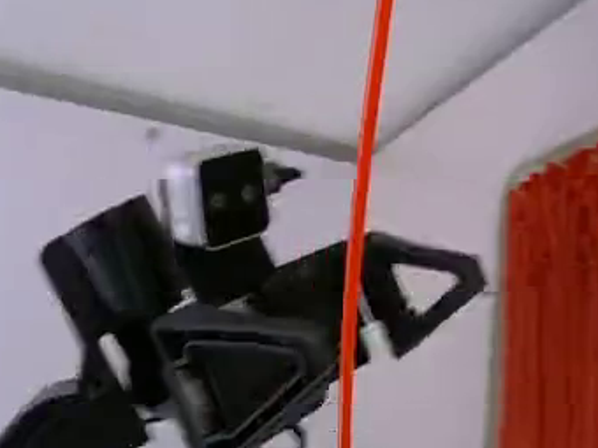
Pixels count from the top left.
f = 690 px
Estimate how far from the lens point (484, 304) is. 62.0cm
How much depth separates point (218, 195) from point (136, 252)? 4.8cm
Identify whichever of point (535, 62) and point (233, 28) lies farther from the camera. Point (233, 28)
